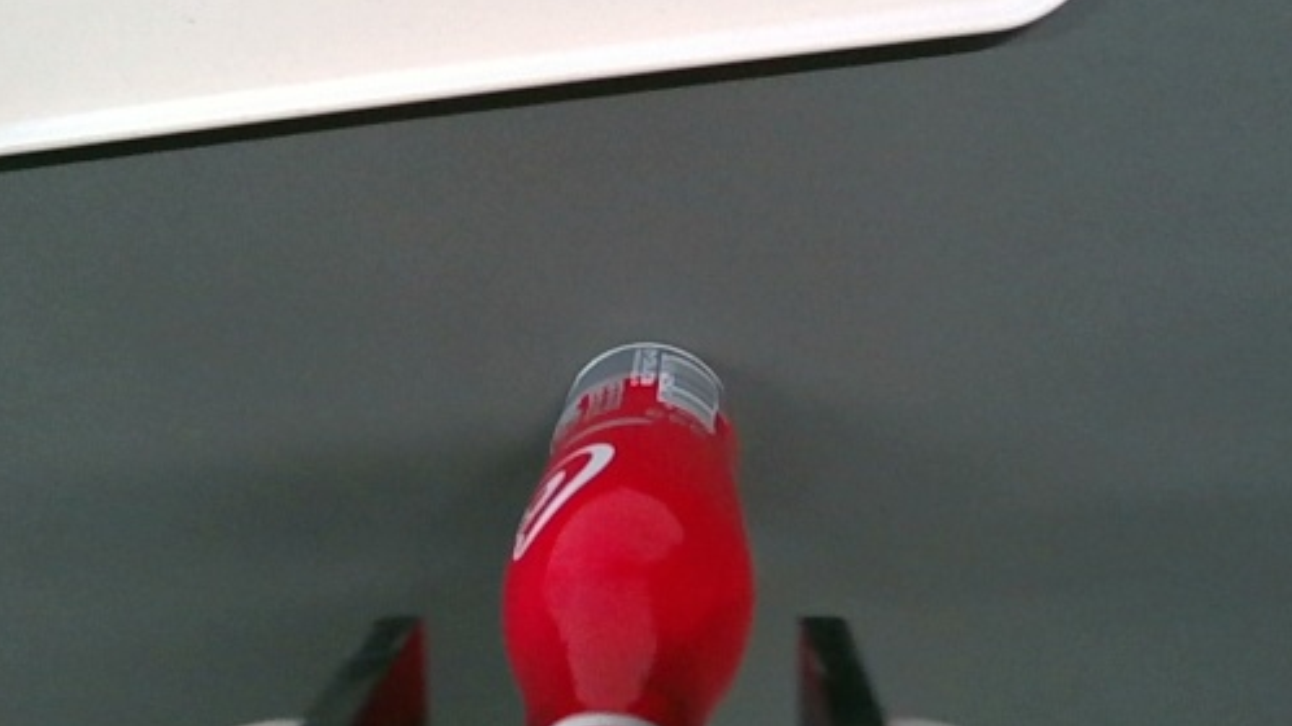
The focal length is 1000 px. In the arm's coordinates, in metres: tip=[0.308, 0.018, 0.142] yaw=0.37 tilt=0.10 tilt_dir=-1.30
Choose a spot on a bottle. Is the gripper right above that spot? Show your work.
Bottle: pixel (629, 582)
Going straight down, the gripper lands at: (598, 660)
Offset right in the image ~ 0.003 m
Offset up in the image ~ 0.000 m
Image right, in the arm's axes = (cos(yaw), sin(yaw)) = (cos(0.37), sin(0.37)) = (0.932, 0.362)
Image up, in the arm's axes = (-sin(yaw), cos(yaw)) = (-0.362, 0.932)
Move = offset right * image right + offset up * image up = 0.003 * (0.932, 0.362) + 0.000 * (-0.362, 0.932) = (0.003, 0.001) m
Target = tip + move = (0.308, 0.018) + (0.003, 0.001) = (0.311, 0.019) m
Length of the move = sqrt(0.003**2 + 0.001**2) = 0.003 m
Lined up (within 0.02 m)? 0.003 < 0.02, so yes
